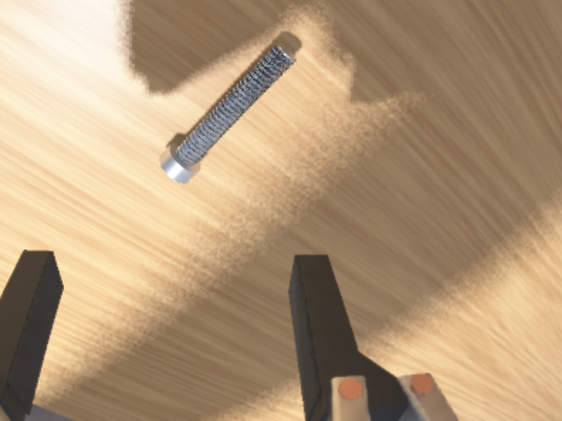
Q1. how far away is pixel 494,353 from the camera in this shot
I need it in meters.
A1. 0.319

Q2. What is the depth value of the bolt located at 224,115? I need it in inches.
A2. 6.5

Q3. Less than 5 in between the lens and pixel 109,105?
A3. No.

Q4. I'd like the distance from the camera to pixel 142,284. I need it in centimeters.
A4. 23.6

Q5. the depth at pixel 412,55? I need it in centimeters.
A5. 16.9

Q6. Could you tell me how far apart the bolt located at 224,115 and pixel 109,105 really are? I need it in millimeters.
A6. 46

